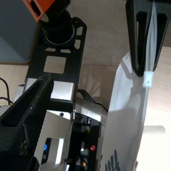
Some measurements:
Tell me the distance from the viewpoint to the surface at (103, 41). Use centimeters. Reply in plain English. The surface at (103, 41) appears at a camera distance of 134.6 centimetres.
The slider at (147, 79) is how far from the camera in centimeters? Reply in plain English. The camera is separated from the slider at (147, 79) by 12.2 centimetres.
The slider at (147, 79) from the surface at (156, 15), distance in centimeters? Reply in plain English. Measured in 3D, the distance from the slider at (147, 79) to the surface at (156, 15) is 5.8 centimetres.
